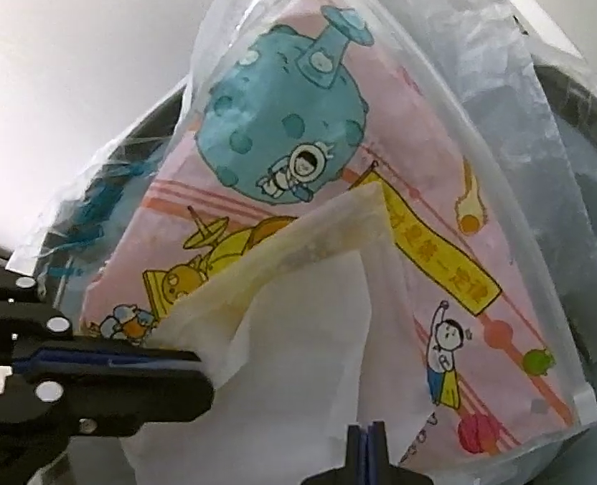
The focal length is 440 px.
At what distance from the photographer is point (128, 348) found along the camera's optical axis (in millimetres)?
121

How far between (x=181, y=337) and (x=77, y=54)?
329mm

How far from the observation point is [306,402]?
128mm

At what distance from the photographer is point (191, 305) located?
12.6 centimetres

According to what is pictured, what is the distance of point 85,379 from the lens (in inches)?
4.14

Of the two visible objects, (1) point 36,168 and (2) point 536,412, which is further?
(1) point 36,168

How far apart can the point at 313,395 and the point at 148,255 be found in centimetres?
6.5

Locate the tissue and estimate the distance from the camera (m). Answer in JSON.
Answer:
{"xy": [294, 377], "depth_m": 0.128}

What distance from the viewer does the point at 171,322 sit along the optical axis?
126 mm

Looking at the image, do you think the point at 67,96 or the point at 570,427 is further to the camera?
the point at 67,96

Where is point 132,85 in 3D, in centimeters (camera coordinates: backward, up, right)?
(-37.7, 15.3, -15.6)

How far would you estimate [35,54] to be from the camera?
0.316 m

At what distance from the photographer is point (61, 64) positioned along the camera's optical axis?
13.24 inches

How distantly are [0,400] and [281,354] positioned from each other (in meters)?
0.082

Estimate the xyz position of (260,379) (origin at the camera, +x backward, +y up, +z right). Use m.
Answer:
(-0.129, -0.041, -0.012)

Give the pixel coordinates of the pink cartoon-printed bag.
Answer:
(308, 204)

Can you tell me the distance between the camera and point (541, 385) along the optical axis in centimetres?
11.3

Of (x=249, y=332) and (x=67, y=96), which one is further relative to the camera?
(x=67, y=96)
